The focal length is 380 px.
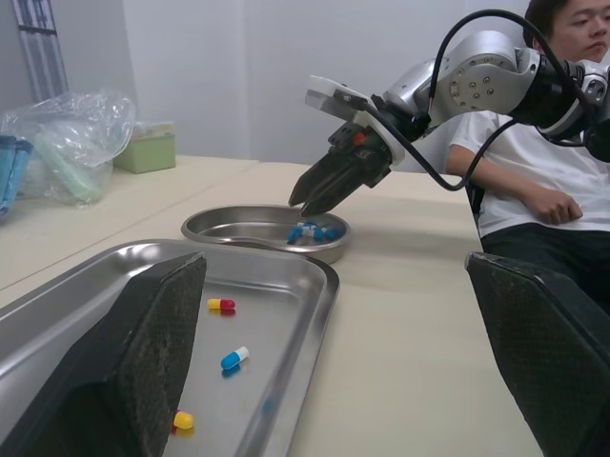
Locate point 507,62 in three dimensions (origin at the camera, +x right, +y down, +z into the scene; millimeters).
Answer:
(168, -139, 311)

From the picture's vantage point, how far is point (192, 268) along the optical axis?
0.091 metres

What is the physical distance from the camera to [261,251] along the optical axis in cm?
32.0

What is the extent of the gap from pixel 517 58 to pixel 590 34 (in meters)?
0.779

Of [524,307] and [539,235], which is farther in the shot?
[539,235]

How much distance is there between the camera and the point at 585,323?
63 mm

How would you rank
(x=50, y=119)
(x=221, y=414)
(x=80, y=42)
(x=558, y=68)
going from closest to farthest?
(x=221, y=414)
(x=558, y=68)
(x=50, y=119)
(x=80, y=42)

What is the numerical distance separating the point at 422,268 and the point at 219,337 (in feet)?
0.677

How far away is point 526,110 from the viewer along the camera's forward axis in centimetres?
33.7

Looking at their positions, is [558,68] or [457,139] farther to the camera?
[457,139]

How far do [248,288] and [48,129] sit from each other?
438 mm

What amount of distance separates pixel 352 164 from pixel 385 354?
0.173 m

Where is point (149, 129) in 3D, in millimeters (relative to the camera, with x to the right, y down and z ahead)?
(-287, -179, 678)

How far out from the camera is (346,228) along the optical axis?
371mm

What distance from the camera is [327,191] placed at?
0.360m

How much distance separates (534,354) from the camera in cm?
7.3

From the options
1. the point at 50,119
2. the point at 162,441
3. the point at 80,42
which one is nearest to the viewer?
the point at 162,441

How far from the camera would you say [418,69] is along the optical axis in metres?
0.366

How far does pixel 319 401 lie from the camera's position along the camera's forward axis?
21.8cm

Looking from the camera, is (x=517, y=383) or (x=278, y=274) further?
(x=278, y=274)

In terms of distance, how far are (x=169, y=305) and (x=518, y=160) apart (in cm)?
109.2

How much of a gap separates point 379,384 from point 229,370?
0.093 m

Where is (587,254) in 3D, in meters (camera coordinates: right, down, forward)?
(0.666, 0.064, 0.880)
